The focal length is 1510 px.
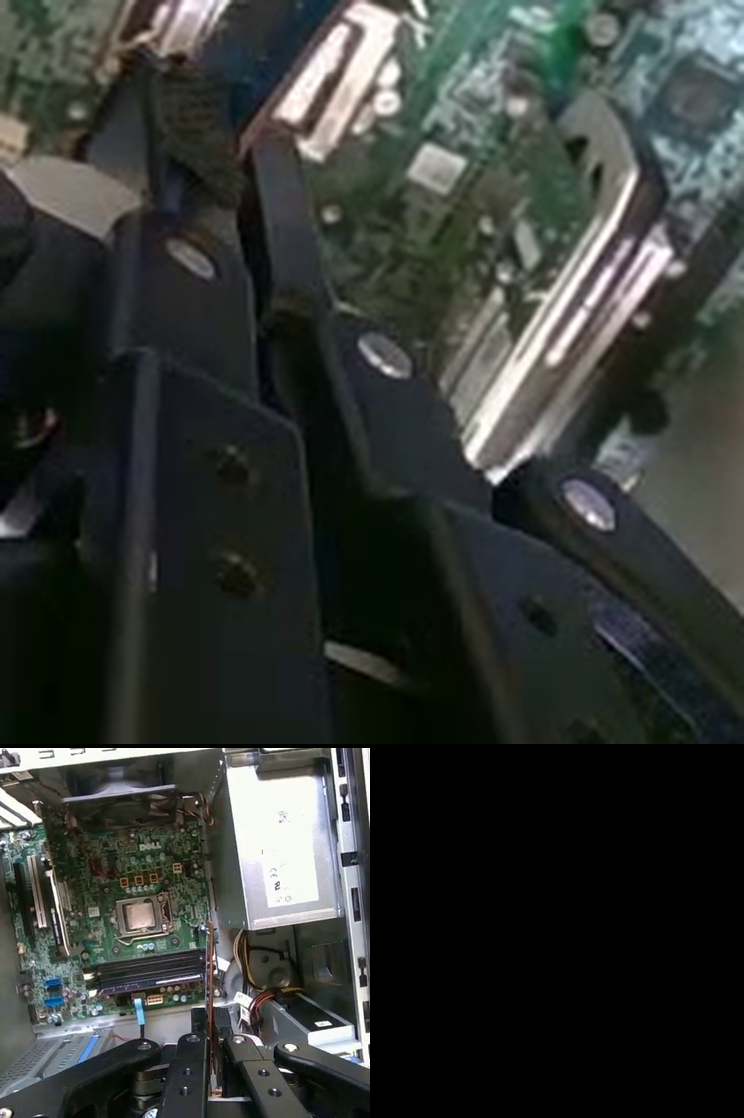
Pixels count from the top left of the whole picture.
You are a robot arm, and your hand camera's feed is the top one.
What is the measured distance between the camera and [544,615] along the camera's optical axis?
9.5 cm

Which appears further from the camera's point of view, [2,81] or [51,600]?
[2,81]

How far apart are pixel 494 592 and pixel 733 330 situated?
0.368m

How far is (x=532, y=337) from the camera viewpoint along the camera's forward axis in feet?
1.178

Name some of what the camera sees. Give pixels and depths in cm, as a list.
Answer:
- motherboard (540,32): 39.1 cm

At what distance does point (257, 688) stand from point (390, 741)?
0.015 meters

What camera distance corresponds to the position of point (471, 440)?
37.3 cm

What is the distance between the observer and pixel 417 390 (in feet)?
0.408

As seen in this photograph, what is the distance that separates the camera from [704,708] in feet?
0.348

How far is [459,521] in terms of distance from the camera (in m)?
0.099

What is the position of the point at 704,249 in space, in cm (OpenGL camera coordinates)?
(9.0, 3.4, -42.9)

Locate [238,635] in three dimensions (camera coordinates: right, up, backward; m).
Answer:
(-0.007, -0.013, -0.079)

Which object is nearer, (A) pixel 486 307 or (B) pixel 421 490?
(B) pixel 421 490

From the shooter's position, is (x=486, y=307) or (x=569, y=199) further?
(x=486, y=307)

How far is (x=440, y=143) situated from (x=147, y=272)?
11.68 inches

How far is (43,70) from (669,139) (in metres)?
0.167

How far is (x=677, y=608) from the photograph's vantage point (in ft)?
0.370

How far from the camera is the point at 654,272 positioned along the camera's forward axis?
0.418 meters
